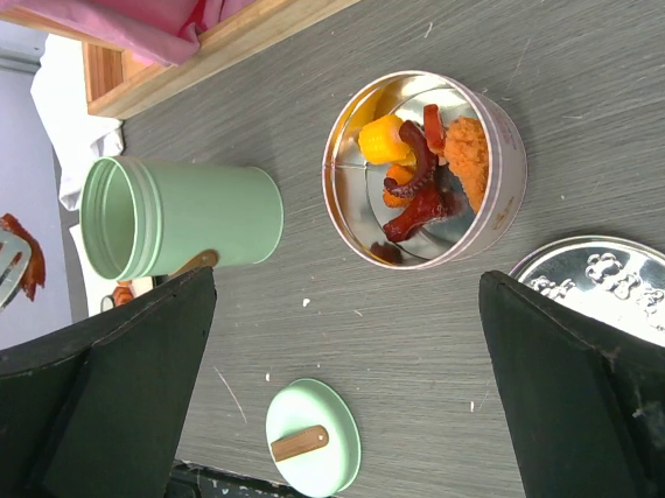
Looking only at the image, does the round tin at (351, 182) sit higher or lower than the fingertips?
higher

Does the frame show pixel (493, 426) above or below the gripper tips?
below

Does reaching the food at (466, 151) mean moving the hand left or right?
right

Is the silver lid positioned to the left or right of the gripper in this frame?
right

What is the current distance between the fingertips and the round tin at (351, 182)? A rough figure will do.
about 23 cm

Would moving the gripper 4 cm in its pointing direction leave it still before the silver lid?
yes

